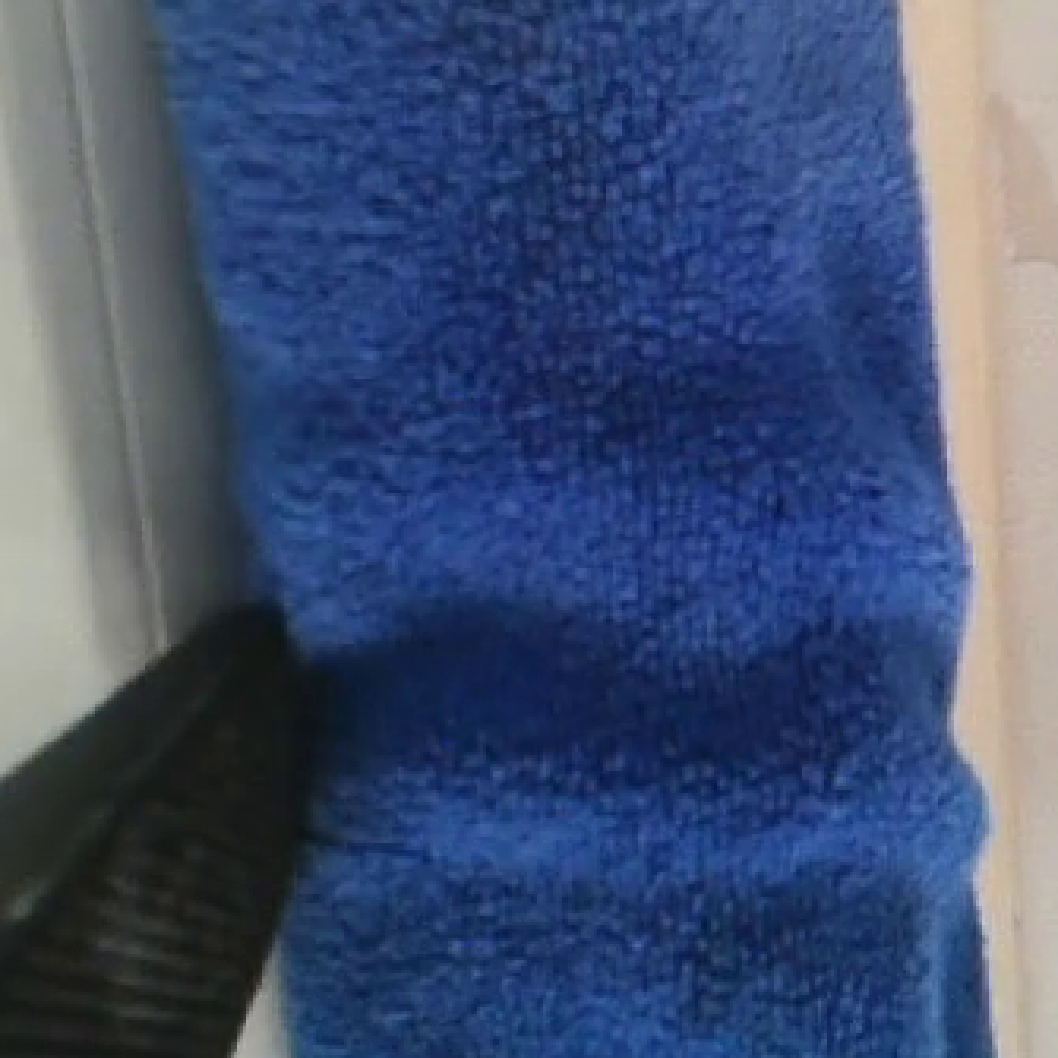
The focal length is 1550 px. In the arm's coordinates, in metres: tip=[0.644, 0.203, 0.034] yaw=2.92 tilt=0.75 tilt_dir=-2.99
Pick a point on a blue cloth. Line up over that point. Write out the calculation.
Blue cloth: pixel (566, 304)
Where the gripper would land: (740, 717)
Offset right in the picture: about -0.015 m
Offset up in the picture: about 0.033 m
Picture right, in the arm's axes = (cos(yaw), sin(yaw)) = (cos(2.92), sin(2.92)) = (-0.976, 0.220)
Picture up, in the arm's axes = (-sin(yaw), cos(yaw)) = (-0.220, -0.976)
Move = offset right * picture right + offset up * picture up = -0.015 * (-0.976, 0.220) + 0.033 * (-0.220, -0.976) = (0.007, -0.036) m
Target = tip + move = (0.644, 0.203) + (0.007, -0.036) = (0.651, 0.167) m
Length of the move = sqrt(0.007^2 + (-0.036)^2) = 0.037 m
Lined up before the move (within 0.02 m)? 0.037 >= 0.02, so no
